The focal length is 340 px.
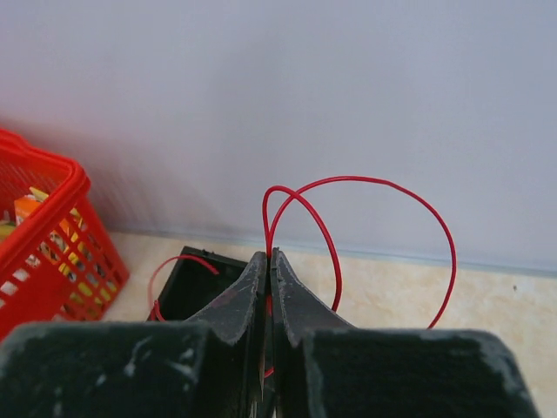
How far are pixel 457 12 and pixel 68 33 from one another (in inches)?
13.43

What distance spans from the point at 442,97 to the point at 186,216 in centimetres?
40.6

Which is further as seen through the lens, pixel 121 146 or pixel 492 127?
pixel 121 146

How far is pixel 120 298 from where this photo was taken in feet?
1.712

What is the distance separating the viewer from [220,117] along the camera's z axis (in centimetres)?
37.6

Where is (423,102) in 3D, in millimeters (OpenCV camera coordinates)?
(139, -105, 324)

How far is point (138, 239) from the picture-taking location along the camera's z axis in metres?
0.583

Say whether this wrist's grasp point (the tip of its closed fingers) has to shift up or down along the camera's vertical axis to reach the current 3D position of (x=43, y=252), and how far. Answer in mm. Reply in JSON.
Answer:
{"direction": "down", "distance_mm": 23}

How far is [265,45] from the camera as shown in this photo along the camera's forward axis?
11.85 inches

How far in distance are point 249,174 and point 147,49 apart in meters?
0.188

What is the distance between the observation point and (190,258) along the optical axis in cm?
47.1

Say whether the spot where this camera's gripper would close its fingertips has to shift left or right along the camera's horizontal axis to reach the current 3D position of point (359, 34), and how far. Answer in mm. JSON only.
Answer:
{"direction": "right", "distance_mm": 71}

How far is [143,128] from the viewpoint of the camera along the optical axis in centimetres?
40.8

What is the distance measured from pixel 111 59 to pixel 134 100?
0.048m

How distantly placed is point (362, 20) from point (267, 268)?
0.790ft

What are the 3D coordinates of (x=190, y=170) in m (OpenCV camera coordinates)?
(-0.119, -0.056, 0.461)

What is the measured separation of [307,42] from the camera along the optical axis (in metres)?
0.293

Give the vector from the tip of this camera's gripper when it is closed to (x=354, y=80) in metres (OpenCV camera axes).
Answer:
(0.075, -0.142, 0.167)

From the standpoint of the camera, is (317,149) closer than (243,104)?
No

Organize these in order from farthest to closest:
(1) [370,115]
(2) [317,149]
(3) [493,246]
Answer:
(3) [493,246], (2) [317,149], (1) [370,115]

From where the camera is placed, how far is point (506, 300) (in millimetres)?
499

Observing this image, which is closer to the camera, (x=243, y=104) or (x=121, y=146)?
(x=243, y=104)

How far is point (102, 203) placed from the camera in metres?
0.567

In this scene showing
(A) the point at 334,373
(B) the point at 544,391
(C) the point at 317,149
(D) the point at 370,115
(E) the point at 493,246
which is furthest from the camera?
(E) the point at 493,246

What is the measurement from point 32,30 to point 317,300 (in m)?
0.389

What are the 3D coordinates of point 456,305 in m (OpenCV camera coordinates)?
(0.262, 0.137, 0.498)

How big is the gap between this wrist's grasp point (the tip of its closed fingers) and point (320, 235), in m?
0.402
